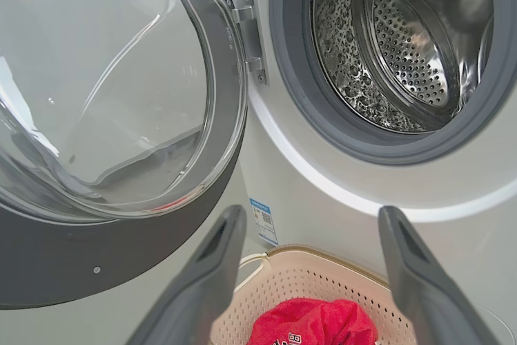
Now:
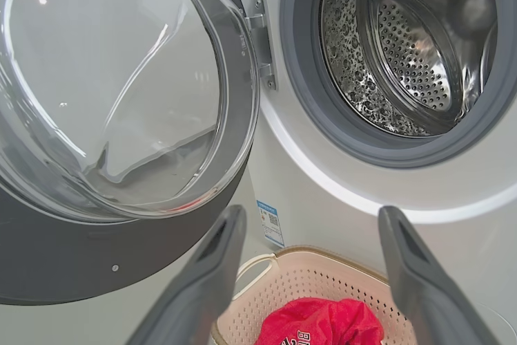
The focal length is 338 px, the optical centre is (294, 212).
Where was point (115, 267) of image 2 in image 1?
[97, 268]
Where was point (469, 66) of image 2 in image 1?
[466, 60]
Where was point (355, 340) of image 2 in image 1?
[348, 342]
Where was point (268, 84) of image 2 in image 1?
[259, 79]
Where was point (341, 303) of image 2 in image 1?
[334, 303]
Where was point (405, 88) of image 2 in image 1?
[401, 83]
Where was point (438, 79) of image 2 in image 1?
[435, 73]
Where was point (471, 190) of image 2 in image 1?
[467, 188]
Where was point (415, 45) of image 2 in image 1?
[411, 40]
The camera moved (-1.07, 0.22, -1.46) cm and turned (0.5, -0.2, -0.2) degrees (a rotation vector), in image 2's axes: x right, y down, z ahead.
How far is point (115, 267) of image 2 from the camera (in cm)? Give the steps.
Same point in image 1: (97, 268)
Lens distortion: small
Corrected for the turn = (97, 268) rotated by (-0.5, 0.2, 0.2) degrees = (98, 270)
Disparity in x = 98 − 115 = -17 px
Pixels from centre = 98 − 294 = -196 px
Depth = (focal length × move right − pixels from centre × move ahead) ÷ disparity = (338 × (-1.07) − (-196) × (-1.46)) ÷ (-17) = (-361.66 − 286.16) ÷ (-17) = -647.82 ÷ (-17) = 38.1 cm
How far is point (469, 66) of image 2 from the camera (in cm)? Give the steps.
Same point in image 1: (466, 60)
Lens distortion: small
Corrected for the turn = (466, 60) rotated by (-0.5, 0.2, 0.2) degrees = (467, 64)
Disparity in x = 467 − 469 = -2 px, too small to triangulate
Depth ≈ 63.4 cm
